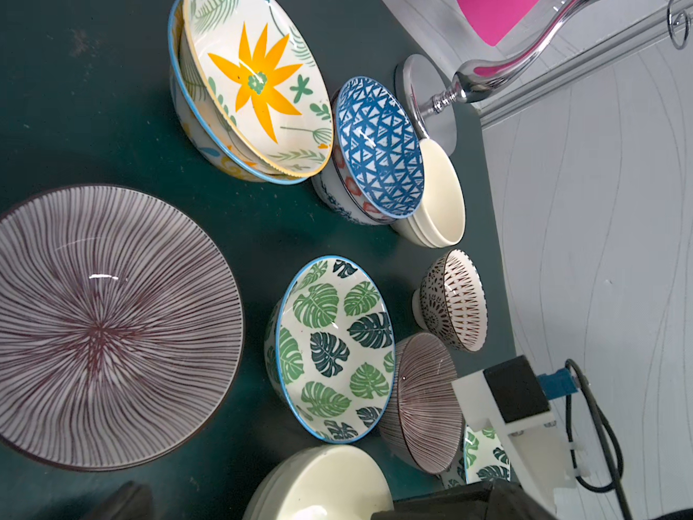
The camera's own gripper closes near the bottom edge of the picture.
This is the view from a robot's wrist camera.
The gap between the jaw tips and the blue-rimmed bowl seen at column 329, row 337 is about 8.0 inches.
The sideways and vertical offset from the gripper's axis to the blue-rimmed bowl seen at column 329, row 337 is 0.2 inches to the right and 2.7 inches down.
